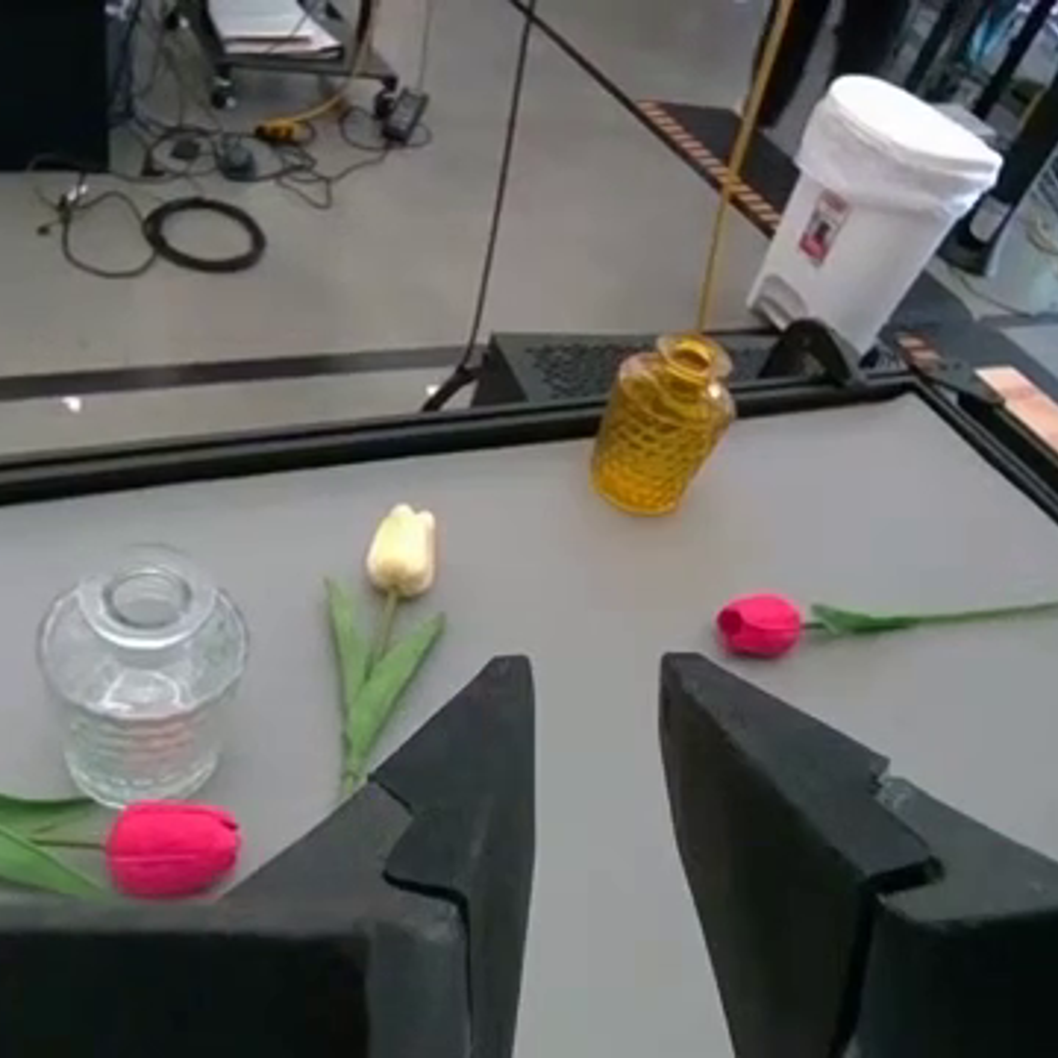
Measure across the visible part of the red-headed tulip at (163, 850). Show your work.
True span ≈ 4.7 cm
Edge pixels: (104, 850), (239, 850)
Apparent span = 239 - 104 = 135 px
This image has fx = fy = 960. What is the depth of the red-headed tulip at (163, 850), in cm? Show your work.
Depth = focal length × true span / apparent span = 960 × 4.7 / 135 = 33.4 cm
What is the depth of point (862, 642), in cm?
54.8
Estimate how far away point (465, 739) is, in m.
0.081
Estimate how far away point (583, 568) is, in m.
0.535
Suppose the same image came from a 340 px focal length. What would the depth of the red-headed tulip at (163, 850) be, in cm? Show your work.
Depth = focal length × true span / apparent span = 340 × 4.7 / 135 = 11.8 cm
